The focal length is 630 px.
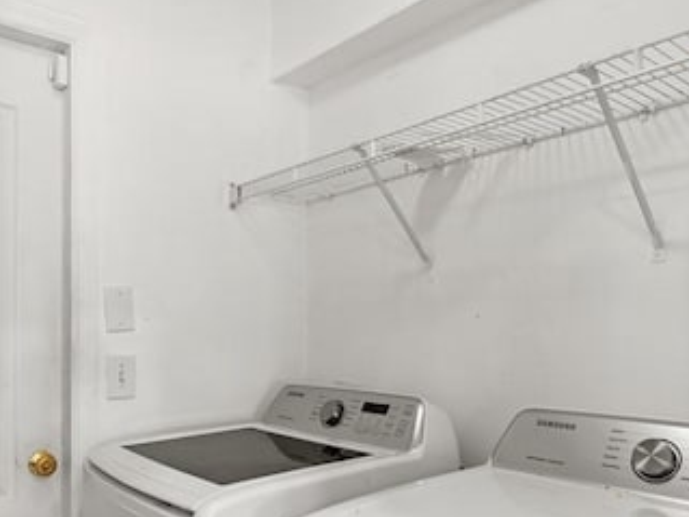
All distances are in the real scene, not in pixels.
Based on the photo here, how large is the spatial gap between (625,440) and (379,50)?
1394 mm

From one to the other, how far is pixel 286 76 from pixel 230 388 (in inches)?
42.9

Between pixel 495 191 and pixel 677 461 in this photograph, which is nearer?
pixel 677 461

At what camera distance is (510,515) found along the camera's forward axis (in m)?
1.04

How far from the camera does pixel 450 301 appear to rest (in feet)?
5.91

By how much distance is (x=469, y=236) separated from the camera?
1.77m

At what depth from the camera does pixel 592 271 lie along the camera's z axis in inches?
59.1

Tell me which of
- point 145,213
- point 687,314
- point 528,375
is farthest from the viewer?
point 145,213

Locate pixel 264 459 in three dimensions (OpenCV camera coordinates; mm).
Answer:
(-198, 499, 1493)

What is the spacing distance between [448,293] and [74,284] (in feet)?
3.48

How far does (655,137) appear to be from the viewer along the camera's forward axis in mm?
1429

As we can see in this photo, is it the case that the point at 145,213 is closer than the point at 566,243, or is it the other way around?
the point at 566,243

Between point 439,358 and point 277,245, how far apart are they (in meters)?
0.74

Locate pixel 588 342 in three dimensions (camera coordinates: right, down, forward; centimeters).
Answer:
(58, 21, 149)

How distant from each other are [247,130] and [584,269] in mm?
1226

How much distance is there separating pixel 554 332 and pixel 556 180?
14.7 inches

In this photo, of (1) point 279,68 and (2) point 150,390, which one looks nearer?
(2) point 150,390

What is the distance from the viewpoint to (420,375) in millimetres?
1850

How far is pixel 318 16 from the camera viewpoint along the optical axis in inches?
82.9

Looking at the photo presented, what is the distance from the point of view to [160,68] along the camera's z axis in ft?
6.60

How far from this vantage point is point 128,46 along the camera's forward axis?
6.40 ft

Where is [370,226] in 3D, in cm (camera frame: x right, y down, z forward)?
(8, -10, 206)

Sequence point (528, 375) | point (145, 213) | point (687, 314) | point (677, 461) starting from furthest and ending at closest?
point (145, 213)
point (528, 375)
point (687, 314)
point (677, 461)
